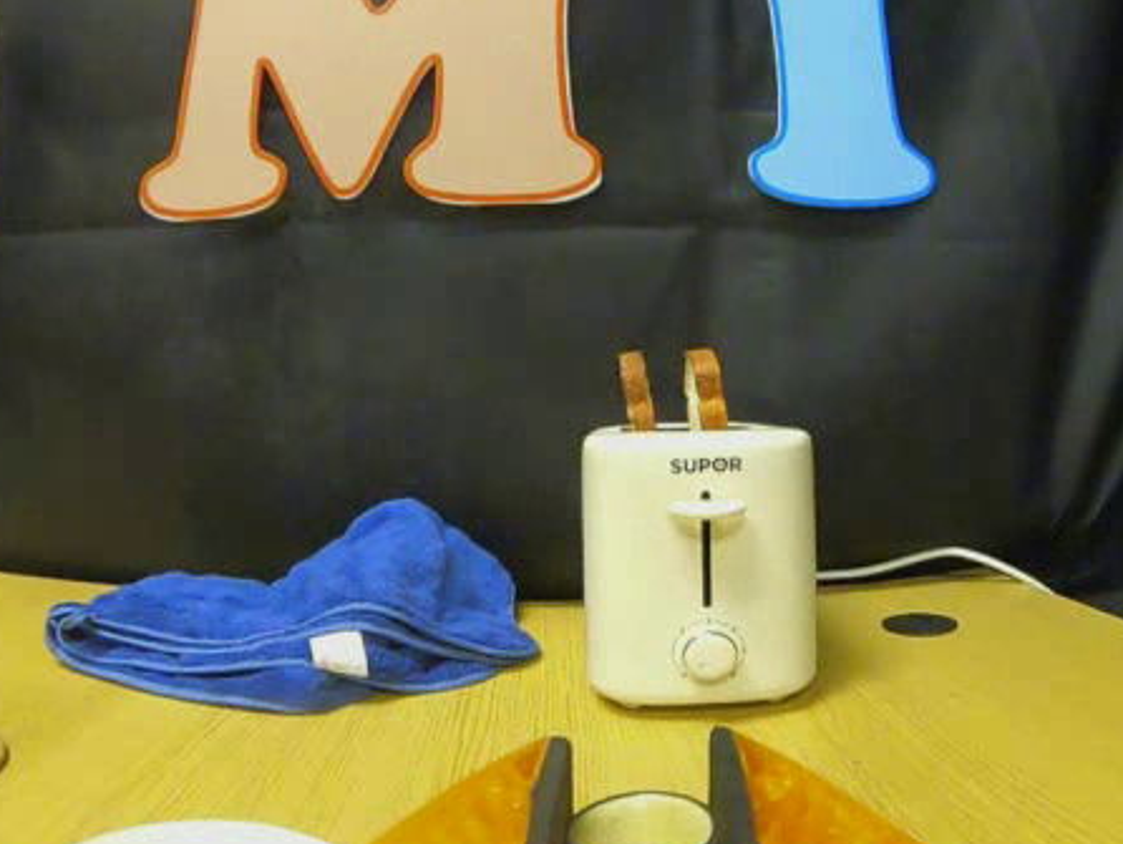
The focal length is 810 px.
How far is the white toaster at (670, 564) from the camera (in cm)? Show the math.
Actual span ≈ 13.2 cm
Opposite edges: (585, 564), (814, 564)
Span in pixels = 814 - 585 = 229 px
Depth = focal length * actual span / span in pixels = 810 * 13.2 / 229 = 46.7 cm
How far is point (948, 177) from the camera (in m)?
0.690
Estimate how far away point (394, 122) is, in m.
0.605
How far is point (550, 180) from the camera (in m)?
0.641
